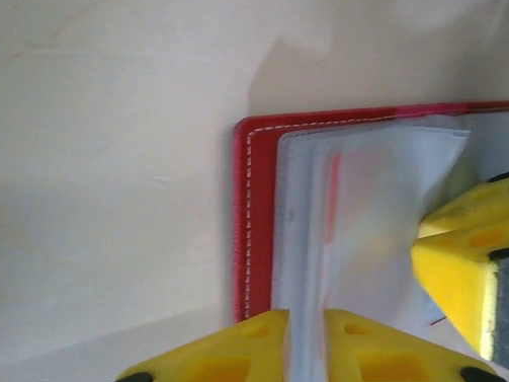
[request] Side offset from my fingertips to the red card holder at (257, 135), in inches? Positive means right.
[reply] -0.5
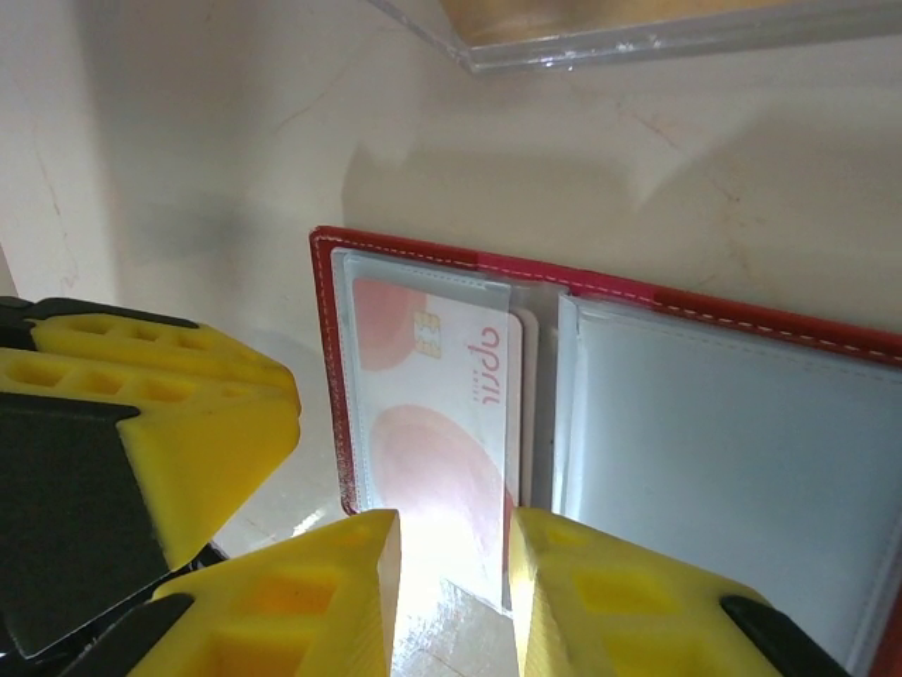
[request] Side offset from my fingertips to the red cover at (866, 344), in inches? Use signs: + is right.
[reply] 2.4
